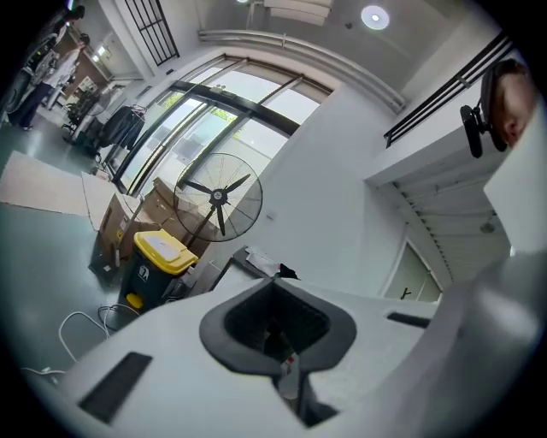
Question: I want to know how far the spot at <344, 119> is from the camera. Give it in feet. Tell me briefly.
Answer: Looks like 5.7ft.

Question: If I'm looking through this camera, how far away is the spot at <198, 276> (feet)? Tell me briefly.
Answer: Its depth is about 4.1ft.

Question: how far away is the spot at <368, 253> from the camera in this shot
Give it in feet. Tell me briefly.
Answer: About 4.9ft from the camera.

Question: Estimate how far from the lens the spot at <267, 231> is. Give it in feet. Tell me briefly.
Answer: The spot at <267, 231> sits about 4.6ft away.

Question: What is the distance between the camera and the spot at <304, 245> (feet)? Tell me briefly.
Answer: About 4.7ft.

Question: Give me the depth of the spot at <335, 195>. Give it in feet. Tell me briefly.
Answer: About 5.0ft from the camera.

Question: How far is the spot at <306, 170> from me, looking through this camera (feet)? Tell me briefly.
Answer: 5.0ft, roughly.

